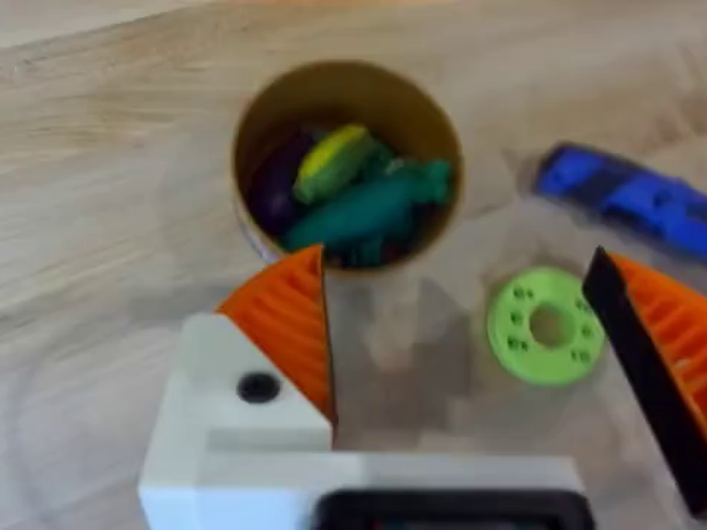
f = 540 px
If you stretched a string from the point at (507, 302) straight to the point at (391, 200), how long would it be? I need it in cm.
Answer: 12.8 cm
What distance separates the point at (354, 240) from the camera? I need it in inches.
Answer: 13.6 in
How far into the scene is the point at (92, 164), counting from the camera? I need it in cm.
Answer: 37.8 cm
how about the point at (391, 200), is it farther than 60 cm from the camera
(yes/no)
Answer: no
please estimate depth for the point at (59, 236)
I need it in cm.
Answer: 36.4 cm
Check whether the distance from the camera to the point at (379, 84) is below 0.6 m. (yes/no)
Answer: yes
